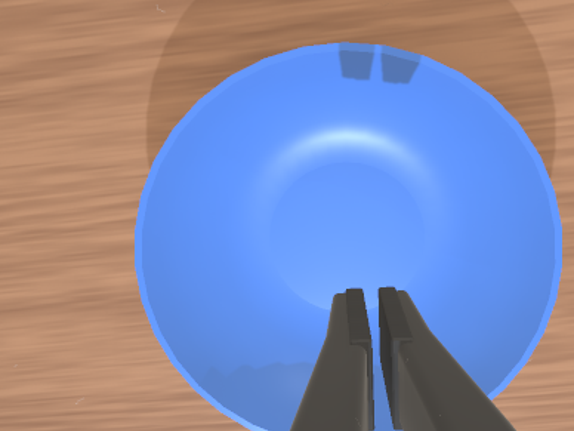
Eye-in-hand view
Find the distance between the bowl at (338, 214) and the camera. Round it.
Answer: 10 in.
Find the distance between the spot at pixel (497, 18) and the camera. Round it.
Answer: 9 in.
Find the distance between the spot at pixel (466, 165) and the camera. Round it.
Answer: 9 in.
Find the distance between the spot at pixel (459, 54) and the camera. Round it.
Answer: 9 in.
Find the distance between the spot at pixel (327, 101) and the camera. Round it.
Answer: 9 in.
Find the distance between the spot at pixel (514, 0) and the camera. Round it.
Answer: 9 in.
